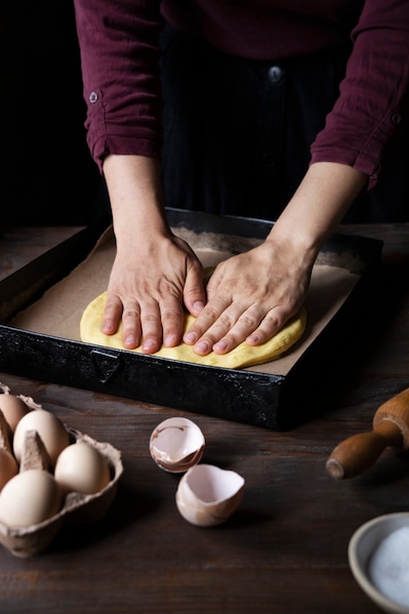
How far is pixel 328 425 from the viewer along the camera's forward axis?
1.06 meters

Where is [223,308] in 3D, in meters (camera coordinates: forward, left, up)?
(1.27, -0.03, 0.00)

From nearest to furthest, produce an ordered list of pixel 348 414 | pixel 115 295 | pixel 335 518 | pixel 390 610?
pixel 390 610, pixel 335 518, pixel 348 414, pixel 115 295

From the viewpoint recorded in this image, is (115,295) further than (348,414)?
Yes

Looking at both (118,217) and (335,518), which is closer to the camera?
(335,518)

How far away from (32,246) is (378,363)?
0.85 meters

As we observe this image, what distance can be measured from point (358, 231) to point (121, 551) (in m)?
1.09

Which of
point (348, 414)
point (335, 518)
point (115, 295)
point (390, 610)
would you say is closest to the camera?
point (390, 610)

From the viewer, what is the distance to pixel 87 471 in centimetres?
84

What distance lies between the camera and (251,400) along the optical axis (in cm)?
103

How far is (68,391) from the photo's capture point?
1153mm

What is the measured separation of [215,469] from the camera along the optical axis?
896 millimetres

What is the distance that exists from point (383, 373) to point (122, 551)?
0.55 m

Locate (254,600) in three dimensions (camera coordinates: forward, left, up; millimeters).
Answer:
(774, -54, -317)

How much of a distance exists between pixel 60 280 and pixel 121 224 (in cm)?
21

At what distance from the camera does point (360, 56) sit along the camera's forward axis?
53.4 inches

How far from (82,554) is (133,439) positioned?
0.23 m

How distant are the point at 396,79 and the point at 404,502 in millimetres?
811

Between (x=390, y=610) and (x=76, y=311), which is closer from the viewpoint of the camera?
(x=390, y=610)

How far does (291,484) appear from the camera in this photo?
0.95 m

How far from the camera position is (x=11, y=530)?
777 millimetres

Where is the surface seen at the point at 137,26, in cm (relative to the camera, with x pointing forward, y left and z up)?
(143, 13, 56)

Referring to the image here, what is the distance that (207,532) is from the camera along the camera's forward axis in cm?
87
